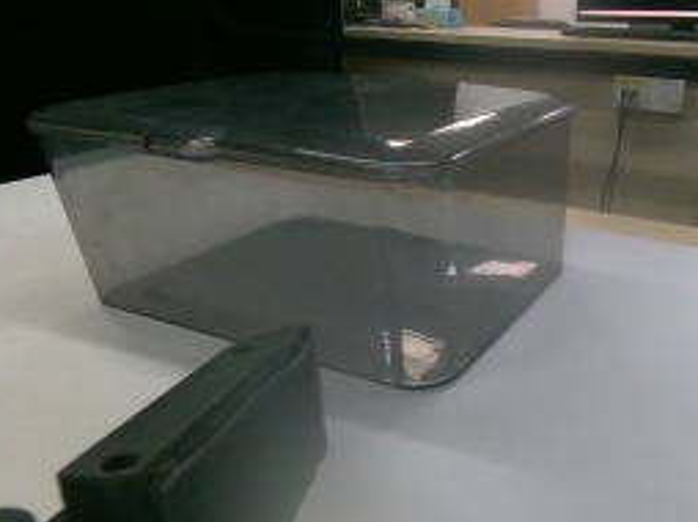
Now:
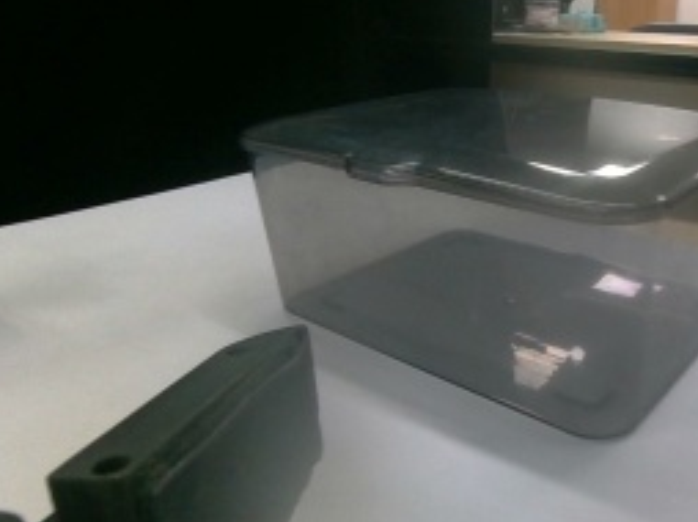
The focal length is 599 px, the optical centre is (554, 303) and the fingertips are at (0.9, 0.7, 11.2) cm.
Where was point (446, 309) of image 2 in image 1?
[270, 284]
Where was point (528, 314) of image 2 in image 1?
[361, 286]
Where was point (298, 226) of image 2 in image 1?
[105, 215]
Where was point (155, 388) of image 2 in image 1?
out of view
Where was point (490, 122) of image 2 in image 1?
[302, 99]
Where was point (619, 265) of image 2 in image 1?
[432, 228]
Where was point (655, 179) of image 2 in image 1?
[452, 141]
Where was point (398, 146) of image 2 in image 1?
[199, 122]
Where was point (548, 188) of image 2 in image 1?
[345, 152]
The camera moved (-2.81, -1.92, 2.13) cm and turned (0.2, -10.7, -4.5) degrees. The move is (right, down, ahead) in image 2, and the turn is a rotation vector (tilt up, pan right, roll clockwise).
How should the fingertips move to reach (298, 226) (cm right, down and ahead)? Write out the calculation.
In image 1: (105, 215)
Lens distortion: small, but there's too little parallax to triangulate reliably
Depth ≈ 30.0 cm
Right of the camera = (x - centre x) * depth / focal length = (298 - 554) * 30.0 / 599 = -12.8 cm
Down from the camera = (y - centre y) * depth / focal length = (226 - 303) * 30.0 / 599 = -3.9 cm
Offset = (right, down, depth) - fingertips = (-12.8, -3.9, 30.0) - (0.9, 0.7, 11.2) = (-13.7, -4.6, 18.8) cm
Is that point where the fingertips would close? no
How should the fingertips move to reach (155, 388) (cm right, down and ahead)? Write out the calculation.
In image 1: out of view, so can't triangulate
Depth ≈ 27.5 cm
Right of the camera ≈ -18.5 cm
Down from the camera ≈ 4.0 cm
Offset = (right, down, depth) - fingertips = (-18.5, 4.0, 27.5) - (0.9, 0.7, 11.2) = (-19.4, 3.3, 16.3) cm
Is that point where the fingertips would close? no
